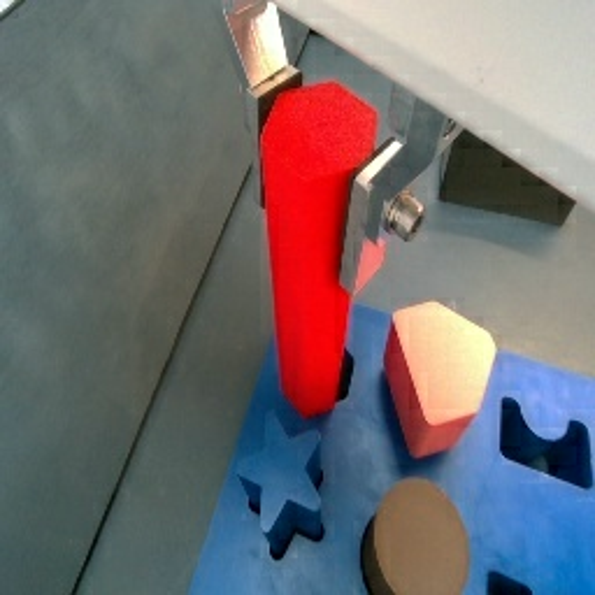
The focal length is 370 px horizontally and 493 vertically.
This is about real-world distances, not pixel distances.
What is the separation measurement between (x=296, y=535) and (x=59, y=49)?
329mm

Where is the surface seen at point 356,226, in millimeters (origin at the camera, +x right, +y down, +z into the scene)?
(21, -18, 118)

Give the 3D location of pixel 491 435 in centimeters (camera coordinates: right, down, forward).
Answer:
(12.5, 6.3, 22.5)

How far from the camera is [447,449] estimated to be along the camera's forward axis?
0.730 ft

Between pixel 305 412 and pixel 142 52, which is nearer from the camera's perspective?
pixel 305 412

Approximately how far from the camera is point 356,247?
0.124m

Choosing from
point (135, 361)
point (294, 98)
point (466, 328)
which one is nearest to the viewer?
point (294, 98)

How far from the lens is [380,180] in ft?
0.352

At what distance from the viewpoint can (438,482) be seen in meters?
0.215

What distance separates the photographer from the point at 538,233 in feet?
1.163

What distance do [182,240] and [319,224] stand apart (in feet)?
0.808

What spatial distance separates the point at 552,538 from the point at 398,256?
8.10 inches

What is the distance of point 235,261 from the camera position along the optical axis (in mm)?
365

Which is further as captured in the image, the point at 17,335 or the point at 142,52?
the point at 142,52

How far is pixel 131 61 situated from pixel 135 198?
3.98 inches

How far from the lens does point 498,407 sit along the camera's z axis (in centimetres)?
23.2

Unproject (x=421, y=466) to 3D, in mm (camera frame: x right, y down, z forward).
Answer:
(80, 76, 220)

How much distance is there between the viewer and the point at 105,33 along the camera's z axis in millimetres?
321

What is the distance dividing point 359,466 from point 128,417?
18.1 centimetres

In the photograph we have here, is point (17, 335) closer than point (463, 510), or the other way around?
point (463, 510)

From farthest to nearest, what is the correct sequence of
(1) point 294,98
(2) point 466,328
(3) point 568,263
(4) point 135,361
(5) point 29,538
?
(3) point 568,263 > (4) point 135,361 > (5) point 29,538 > (2) point 466,328 > (1) point 294,98

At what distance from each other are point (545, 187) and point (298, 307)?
0.305m

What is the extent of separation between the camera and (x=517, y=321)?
0.314 metres
